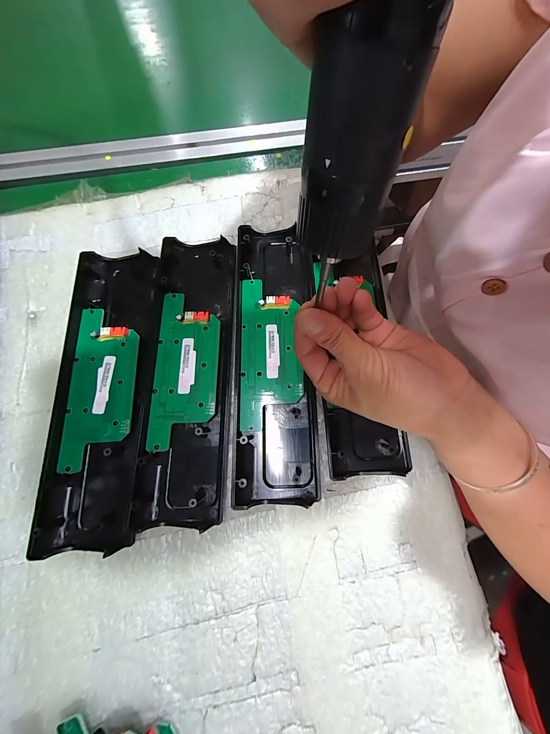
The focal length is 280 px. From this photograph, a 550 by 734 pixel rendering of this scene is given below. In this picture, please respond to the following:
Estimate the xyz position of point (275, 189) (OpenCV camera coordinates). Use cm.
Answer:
(0.2, -20.0, 28.7)

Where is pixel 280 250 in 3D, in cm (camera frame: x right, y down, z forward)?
(0.7, -12.4, 27.2)

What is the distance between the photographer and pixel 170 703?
0.734 feet

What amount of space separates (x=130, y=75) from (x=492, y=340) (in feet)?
3.636

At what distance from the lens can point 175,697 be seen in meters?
0.224

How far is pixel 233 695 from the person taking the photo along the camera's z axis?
218 millimetres

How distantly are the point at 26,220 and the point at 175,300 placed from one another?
196mm

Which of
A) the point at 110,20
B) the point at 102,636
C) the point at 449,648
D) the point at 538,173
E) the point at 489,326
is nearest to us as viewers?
the point at 538,173

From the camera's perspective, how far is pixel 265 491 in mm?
234

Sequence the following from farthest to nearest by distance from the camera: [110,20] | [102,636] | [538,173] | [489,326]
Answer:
1. [110,20]
2. [102,636]
3. [489,326]
4. [538,173]

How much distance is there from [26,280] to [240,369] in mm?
235

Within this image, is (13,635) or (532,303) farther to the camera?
(13,635)

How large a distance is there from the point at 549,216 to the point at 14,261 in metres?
0.430

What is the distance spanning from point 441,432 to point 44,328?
343mm

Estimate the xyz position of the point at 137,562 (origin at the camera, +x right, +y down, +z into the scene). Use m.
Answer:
(-0.103, 0.146, 0.237)

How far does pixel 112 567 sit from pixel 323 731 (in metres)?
0.185

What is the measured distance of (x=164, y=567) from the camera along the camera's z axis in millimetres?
236

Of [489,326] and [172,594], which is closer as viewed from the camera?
[489,326]

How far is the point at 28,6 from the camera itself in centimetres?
56.3

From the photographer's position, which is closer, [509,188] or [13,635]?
[509,188]

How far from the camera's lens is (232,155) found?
30.8cm

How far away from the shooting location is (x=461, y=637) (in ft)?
0.695

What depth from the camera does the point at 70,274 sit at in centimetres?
28.2
